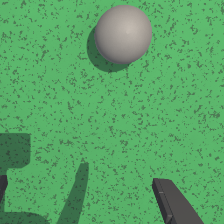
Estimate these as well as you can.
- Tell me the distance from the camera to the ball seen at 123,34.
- 22.9 cm
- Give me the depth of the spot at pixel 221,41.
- 29.8 cm
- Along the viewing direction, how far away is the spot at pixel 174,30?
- 29.0 cm
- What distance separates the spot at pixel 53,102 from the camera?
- 28.8 cm
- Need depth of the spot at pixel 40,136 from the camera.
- 29.4 cm
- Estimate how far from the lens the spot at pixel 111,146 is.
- 30.7 cm
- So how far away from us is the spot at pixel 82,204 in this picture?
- 31.7 cm
